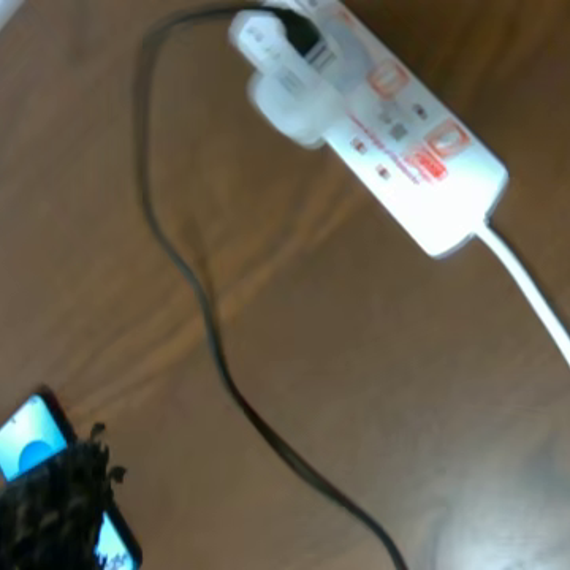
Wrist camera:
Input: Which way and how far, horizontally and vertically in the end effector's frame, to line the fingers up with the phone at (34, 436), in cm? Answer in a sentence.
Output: Aligning the claw with the phone at (34, 436) in gripper coordinates takes 24.1 cm left and 20.3 cm down.
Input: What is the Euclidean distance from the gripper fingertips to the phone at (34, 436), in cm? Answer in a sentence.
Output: The separation between the fingertips and the phone at (34, 436) measures 39.6 cm.
